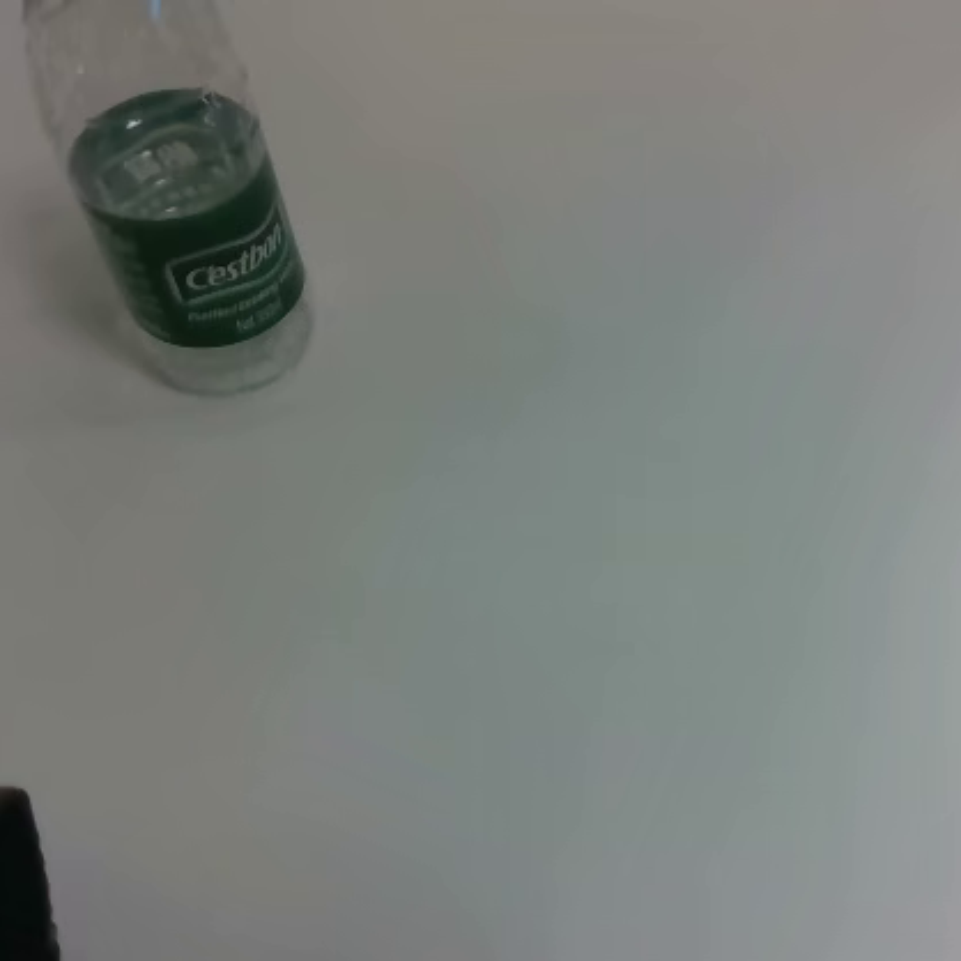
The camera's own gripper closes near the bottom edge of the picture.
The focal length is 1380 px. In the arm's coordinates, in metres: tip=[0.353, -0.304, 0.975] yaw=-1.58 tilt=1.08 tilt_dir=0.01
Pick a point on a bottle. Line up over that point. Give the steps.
Bottle: at (180, 226)
Spot straight below the gripper: below the image
Gap right in the image ≈ -0.130 m
Gap up in the image ≈ 0.282 m
Image right, in the arm's axes = (cos(yaw), sin(yaw)) = (cos(-1.58), sin(-1.58)) = (-0.009, -1.000)
Image up, in the arm's axes = (-sin(yaw), cos(yaw)) = (1.000, -0.009)
Move = gap right × image right + gap up × image up = -0.130 × (-0.009, -1.000) + 0.282 × (1.000, -0.009) = (0.283, 0.127) m
Target = tip + move = (0.353, -0.304) + (0.283, 0.127) = (0.636, -0.177) m
Length of the move = √(0.283² + 0.127²) = 0.310 m
Lined up before the move (within 0.02 m)? 0.310 ≥ 0.02, so no
